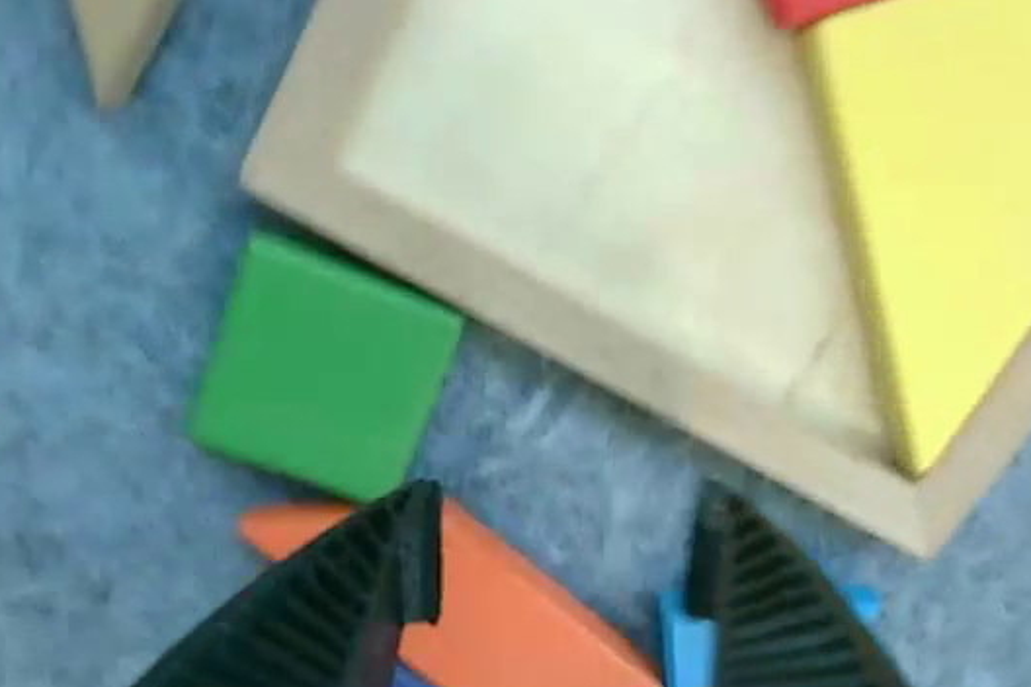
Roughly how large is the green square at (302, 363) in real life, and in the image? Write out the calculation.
True size: about 3.4 cm
Edges: (221, 335), (431, 407)
Apparent size = sqrt((431 - 221)^2 + (407 - 335)^2) = 222 px
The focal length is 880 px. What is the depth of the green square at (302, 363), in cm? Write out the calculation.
Depth = focal length * true size / apparent size = 880 * 3.4 / 222 = 13.5 cm
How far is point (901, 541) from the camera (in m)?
0.134
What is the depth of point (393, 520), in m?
0.110
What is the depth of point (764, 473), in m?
0.142
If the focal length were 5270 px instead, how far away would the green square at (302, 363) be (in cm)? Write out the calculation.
Depth = focal length * true size / apparent size = 5270 * 3.4 / 222 = 80.7 cm
